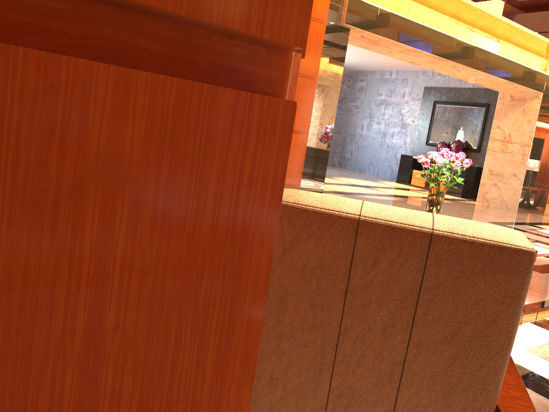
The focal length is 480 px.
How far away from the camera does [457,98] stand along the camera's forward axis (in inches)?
532

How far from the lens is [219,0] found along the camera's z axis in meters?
0.39

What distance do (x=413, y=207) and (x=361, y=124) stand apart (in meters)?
8.10

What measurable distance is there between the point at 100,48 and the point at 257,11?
0.45ft

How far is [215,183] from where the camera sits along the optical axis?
425 millimetres

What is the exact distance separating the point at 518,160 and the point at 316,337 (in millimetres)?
11409

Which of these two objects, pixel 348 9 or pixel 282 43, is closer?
pixel 282 43

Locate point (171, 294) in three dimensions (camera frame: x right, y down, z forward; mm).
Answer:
(-91, 95, 421)

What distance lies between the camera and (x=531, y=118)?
10783 millimetres

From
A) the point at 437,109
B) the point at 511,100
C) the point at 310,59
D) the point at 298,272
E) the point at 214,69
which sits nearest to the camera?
the point at 214,69

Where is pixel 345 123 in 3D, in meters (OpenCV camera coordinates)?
(2.57, -2.31, 17.17)

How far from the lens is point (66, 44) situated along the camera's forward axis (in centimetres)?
36

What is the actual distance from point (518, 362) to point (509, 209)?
938 centimetres

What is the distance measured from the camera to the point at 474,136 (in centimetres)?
1302

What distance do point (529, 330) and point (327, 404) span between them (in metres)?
2.73

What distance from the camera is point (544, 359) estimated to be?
2.78 metres

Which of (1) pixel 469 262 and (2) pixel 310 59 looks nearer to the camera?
(1) pixel 469 262

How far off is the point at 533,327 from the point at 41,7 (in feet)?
12.2

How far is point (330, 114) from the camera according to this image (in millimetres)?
7288

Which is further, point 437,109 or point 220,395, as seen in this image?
point 437,109

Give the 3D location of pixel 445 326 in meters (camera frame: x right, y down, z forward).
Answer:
(0.35, 0.29, 0.97)

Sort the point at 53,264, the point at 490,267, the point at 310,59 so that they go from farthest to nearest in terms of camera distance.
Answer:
the point at 310,59 → the point at 490,267 → the point at 53,264

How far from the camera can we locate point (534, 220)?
9.84 metres
